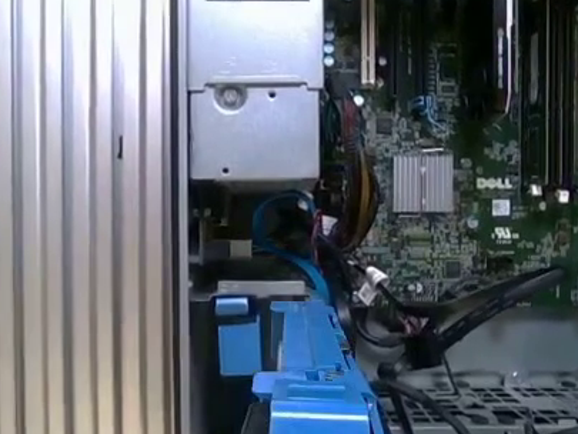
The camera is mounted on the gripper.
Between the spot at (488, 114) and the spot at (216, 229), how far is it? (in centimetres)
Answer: 18.7 centimeters
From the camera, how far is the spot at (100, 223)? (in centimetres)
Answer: 43.8 centimeters
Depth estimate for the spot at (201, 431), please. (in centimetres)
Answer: 32.4 centimeters
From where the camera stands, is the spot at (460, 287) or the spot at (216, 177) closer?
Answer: The spot at (216, 177)
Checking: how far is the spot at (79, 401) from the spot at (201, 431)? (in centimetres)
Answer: 15.9 centimeters
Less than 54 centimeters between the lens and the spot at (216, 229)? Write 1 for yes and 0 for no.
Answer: 1
